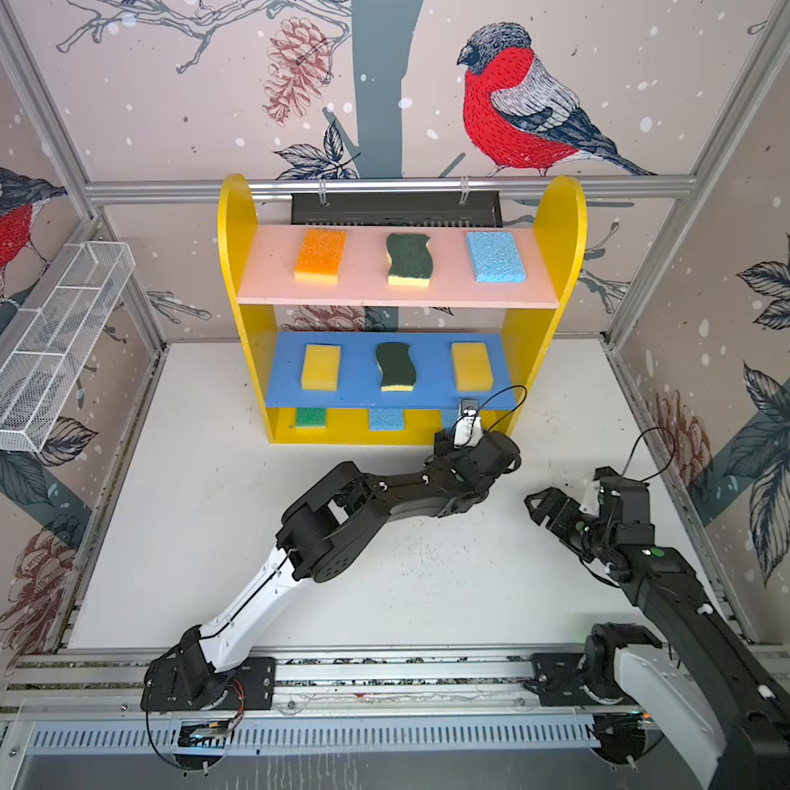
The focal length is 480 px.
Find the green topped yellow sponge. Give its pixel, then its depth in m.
(307, 417), 1.051 m
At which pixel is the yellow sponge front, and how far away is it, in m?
(474, 372), 0.943 m
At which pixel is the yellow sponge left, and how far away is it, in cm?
(320, 373), 94.5 cm
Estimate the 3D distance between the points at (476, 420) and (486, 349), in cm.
19.0
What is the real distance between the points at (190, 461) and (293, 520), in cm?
48.9
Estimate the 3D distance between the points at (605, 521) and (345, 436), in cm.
52.3
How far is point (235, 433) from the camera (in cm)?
105.7
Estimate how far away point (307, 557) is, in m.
0.580
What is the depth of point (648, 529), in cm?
65.3
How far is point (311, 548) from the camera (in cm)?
57.8
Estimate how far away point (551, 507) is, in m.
0.787
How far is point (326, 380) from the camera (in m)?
0.931
